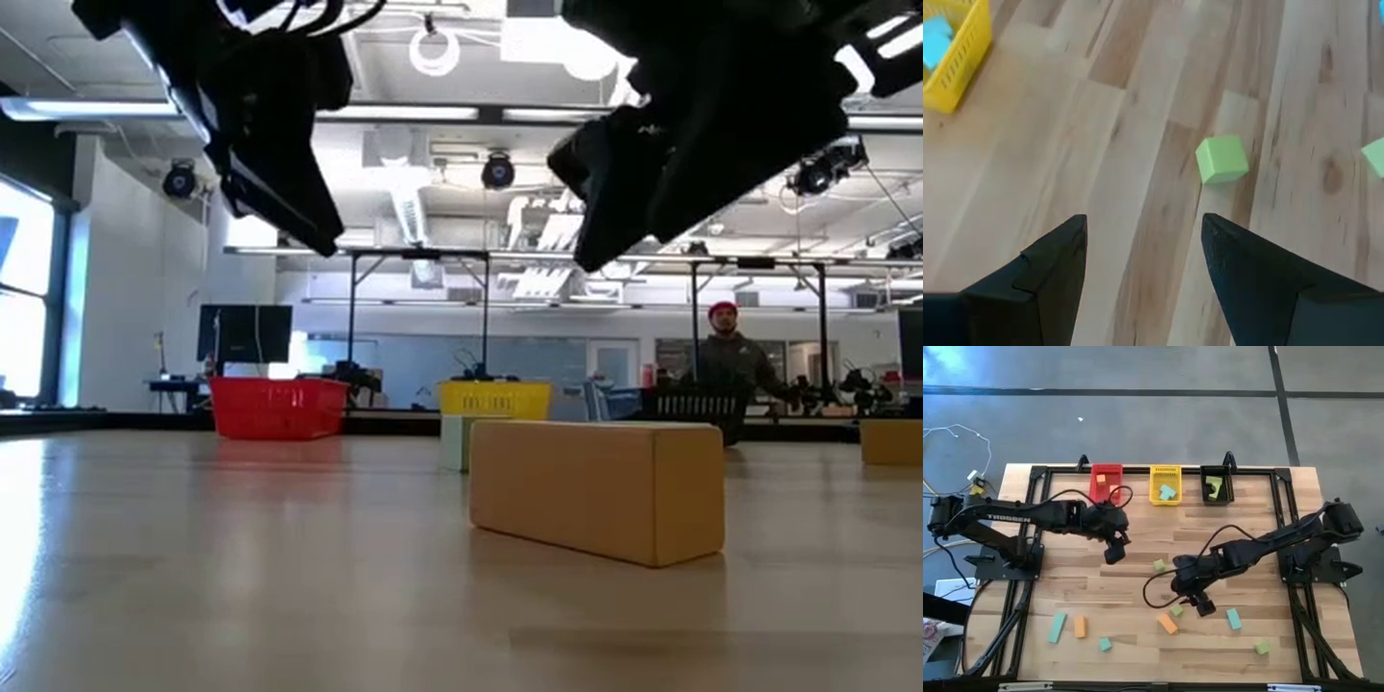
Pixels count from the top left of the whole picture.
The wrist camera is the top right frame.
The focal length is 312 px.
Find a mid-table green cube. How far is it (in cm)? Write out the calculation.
Position in the image: (1222, 158)
Edges: (1197, 164), (1245, 154)
Size in pixels = sqrt((1245 - 1197)^2 + (164 - 154)^2) = 49 px
True size ≈ 3.8 cm
Distance = focal length * true size / size in pixels = 312 * 3.8 / 49 = 24.2 cm
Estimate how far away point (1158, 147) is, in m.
0.274
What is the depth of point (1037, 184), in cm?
25.8
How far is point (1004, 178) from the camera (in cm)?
25.7
